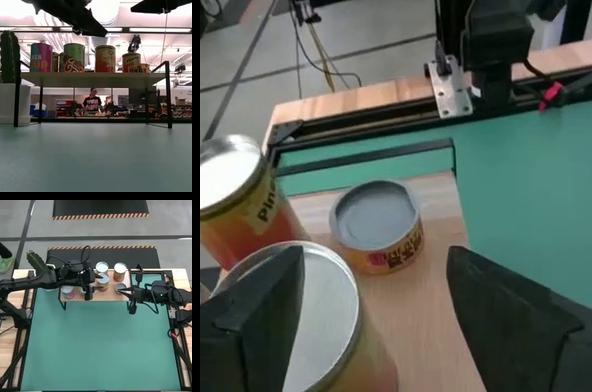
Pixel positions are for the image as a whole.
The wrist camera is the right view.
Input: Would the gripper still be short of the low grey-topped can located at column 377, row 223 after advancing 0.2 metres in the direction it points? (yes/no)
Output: No
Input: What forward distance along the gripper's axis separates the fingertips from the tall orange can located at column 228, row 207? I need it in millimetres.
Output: Approx. 89 millimetres
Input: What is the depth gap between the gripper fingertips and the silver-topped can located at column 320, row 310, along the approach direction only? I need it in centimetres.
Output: Approx. 1.6 centimetres
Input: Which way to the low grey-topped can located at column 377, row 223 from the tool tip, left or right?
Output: Right
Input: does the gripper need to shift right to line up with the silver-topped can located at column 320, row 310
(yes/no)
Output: No
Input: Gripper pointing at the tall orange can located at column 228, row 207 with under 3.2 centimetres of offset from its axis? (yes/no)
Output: No
